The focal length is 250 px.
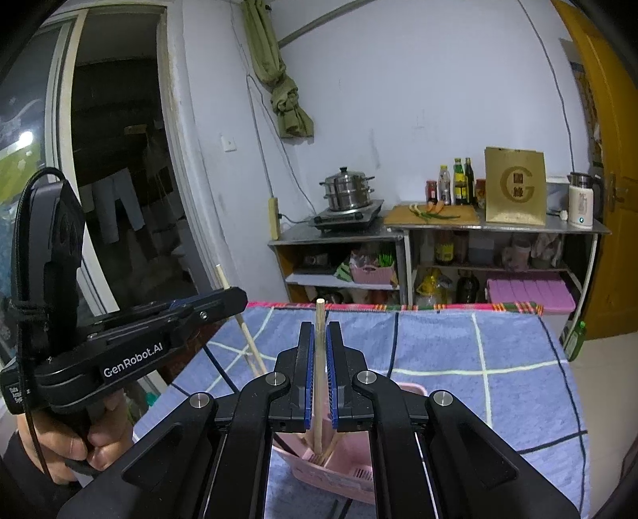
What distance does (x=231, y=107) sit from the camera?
104.8 centimetres

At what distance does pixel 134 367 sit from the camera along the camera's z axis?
72 mm

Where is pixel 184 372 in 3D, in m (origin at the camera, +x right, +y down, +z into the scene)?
(-0.304, 0.238, 0.465)

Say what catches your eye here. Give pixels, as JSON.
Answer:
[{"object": "pink basket", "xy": [339, 485]}]

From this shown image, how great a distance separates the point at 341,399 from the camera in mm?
72

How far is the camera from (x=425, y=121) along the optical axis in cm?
111.6

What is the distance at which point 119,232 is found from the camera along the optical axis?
2027 millimetres

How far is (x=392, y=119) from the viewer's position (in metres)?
1.204

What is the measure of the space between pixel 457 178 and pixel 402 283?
0.676 m

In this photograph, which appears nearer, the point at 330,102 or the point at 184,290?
the point at 330,102

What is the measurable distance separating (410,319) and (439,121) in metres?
1.218

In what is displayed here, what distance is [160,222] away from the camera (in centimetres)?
271.2

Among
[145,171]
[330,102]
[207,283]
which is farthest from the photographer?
[145,171]

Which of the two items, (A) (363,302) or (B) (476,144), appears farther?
(A) (363,302)

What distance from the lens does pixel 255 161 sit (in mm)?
1249

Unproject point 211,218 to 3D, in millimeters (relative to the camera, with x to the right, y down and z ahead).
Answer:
(-515, -240, 1094)

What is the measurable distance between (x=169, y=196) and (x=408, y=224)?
9.140 ft

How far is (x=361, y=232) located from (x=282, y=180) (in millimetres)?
642
